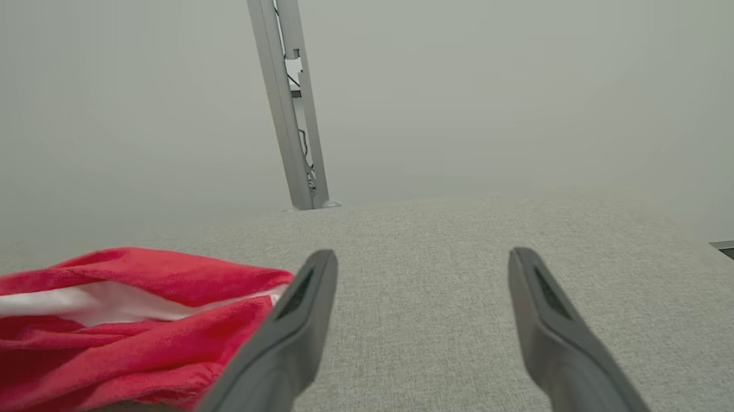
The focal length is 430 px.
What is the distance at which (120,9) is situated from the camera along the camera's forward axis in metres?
0.629

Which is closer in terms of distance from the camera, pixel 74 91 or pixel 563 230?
pixel 563 230

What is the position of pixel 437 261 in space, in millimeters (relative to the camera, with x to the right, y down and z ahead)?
(58, 46, 349)

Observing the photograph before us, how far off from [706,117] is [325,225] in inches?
29.26

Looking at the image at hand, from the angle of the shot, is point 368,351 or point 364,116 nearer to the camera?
point 368,351

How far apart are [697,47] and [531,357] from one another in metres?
0.833

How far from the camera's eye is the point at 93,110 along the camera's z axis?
27.39 inches

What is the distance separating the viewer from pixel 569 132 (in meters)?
0.729

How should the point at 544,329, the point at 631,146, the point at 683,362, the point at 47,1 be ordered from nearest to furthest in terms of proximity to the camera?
the point at 544,329, the point at 683,362, the point at 47,1, the point at 631,146

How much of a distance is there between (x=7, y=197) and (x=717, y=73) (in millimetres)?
1227

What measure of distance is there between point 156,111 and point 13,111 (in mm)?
212

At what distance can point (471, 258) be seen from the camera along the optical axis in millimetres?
350

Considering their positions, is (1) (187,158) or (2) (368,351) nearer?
(2) (368,351)

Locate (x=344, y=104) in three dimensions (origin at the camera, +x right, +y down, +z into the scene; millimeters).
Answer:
(-35, -166, 706)

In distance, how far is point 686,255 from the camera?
33.6 centimetres

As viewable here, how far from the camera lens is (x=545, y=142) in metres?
0.737

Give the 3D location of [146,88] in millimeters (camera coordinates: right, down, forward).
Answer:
(-332, -179, 682)

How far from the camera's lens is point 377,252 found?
371 mm

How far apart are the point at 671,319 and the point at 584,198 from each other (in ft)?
0.693

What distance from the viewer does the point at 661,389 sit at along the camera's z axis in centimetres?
21.8

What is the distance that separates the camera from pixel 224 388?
0.071m

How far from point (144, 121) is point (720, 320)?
75.9cm

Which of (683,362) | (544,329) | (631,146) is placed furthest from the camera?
(631,146)
